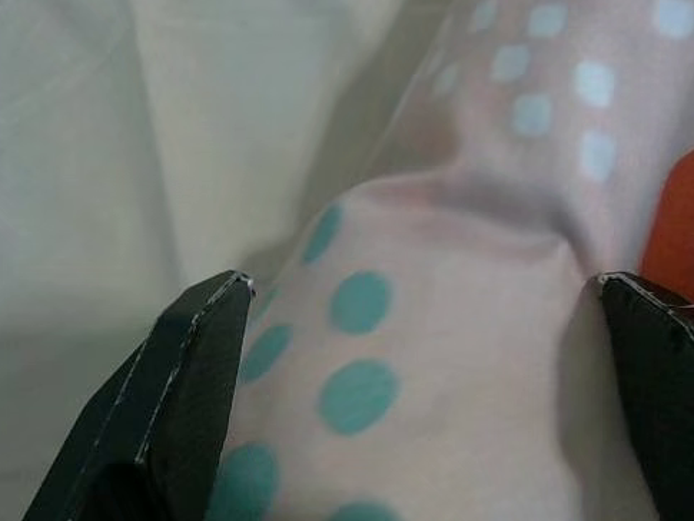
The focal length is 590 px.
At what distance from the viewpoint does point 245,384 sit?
9.8 cm

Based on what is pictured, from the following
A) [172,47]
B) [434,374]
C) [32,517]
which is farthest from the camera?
[172,47]

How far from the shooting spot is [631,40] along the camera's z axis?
10.4 cm

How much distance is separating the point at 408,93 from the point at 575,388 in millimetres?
71

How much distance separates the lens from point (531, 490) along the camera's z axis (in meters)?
0.084

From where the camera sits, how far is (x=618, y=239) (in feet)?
0.346

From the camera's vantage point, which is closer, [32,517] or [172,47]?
[32,517]

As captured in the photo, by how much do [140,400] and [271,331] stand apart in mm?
31

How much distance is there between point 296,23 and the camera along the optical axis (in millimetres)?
253

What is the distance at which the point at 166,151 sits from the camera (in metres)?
0.239

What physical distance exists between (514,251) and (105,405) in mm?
68

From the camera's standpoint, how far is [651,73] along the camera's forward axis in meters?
0.104

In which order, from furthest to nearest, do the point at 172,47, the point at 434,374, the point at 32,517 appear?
the point at 172,47
the point at 434,374
the point at 32,517

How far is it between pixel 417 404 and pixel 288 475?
0.021 m

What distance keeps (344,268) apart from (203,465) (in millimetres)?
38

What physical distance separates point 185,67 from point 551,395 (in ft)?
0.713

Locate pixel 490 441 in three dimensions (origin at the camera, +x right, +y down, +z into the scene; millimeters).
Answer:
(21, 27, 86)

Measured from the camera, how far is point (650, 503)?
8.8cm

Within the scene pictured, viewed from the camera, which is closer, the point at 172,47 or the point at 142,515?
the point at 142,515

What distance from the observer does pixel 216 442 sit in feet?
0.295

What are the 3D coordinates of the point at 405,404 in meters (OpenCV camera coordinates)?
(0.009, 0.021, 0.087)

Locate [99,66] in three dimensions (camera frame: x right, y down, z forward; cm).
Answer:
(-10.9, -8.6, 25.9)

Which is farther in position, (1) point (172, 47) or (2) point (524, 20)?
(1) point (172, 47)
